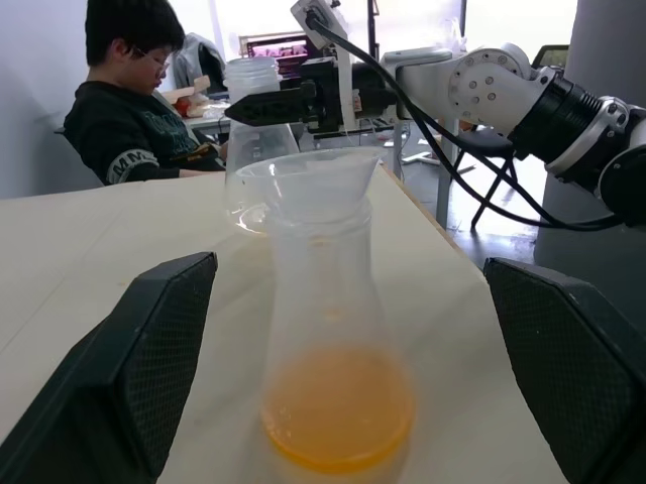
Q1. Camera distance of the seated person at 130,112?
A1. 92.9 cm

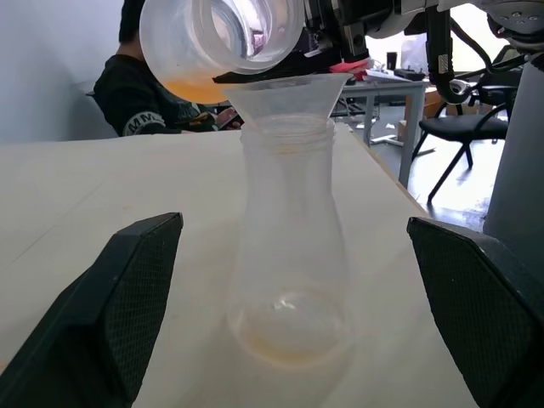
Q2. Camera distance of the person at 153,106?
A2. 92.3 cm

